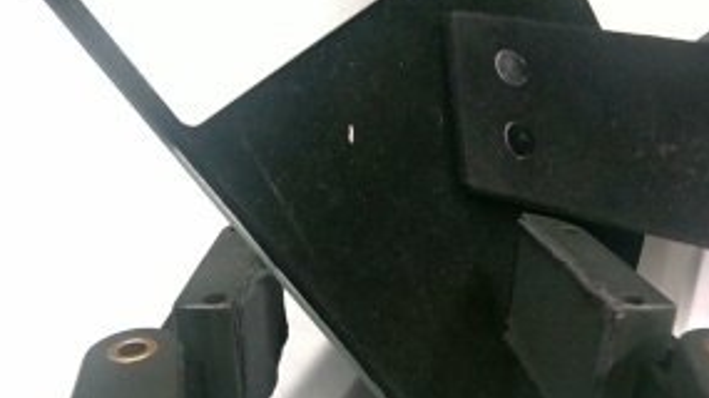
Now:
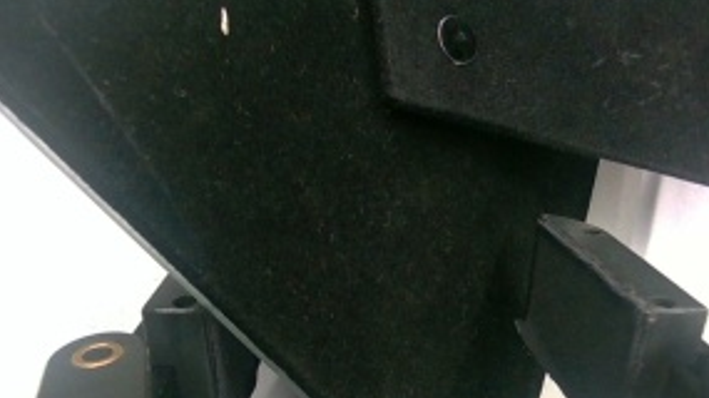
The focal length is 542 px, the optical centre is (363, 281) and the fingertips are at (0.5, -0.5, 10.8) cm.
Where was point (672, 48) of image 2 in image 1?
[707, 141]
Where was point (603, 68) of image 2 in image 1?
[643, 159]
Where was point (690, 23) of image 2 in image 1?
out of view
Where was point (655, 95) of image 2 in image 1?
[691, 180]
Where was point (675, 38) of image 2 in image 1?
out of view
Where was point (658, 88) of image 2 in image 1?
[694, 174]
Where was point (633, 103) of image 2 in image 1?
[670, 187]
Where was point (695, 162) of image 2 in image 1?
out of view
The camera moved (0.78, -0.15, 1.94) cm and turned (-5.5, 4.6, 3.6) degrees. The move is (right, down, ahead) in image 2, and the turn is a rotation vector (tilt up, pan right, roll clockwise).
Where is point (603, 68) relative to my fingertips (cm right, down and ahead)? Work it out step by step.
Same point in image 1: (643, 159)
Lens distortion: small
Without the rotation = (643, 159) rotated by (5.5, -4.6, -3.6) degrees = (587, 93)
Shift in y = 93 − 68 = 25 px
Pixels from centre = 93 − 281 = -188 px
Depth = (focal length × move down − pixels from centre × move ahead) / shift = (542 × (-0.15) − (-188) × 1.94) / 25 = (-81.3 − (-364.72)) / 25 = 283.42 / 25 = 11.3 cm
Right of the camera = (x − centre x) × depth / focal length = (603 − 363) × 11.3 / 542 = 5.0 cm
Down from the camera = (y − centre y) × depth / focal length = (68 − 281) × 11.3 / 542 = -4.4 cm
Offset = (right, down, depth) − fingertips = (5.0, -4.4, 11.3) − (0.5, -0.5, 10.8) = (4.5, -3.9, 0.5) cm
Between the fingers? no
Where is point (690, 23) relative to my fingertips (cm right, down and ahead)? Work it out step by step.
Same point in image 1: out of view, so can't triangulate
Estimated depth ≈ 12.3 cm
Right of the camera = (x − centre x) × depth / focal length = (690 − 363) × 12.3 / 542 = 7.4 cm
Down from the camera = (y − centre y) × depth / focal length = (23 − 281) × 12.3 / 542 = -5.9 cm
Offset = (right, down, depth) − fingertips = (7.4, -5.9, 12.3) − (0.5, -0.5, 10.8) = (6.9, -5.4, 1.5) cm
Between the fingers? no
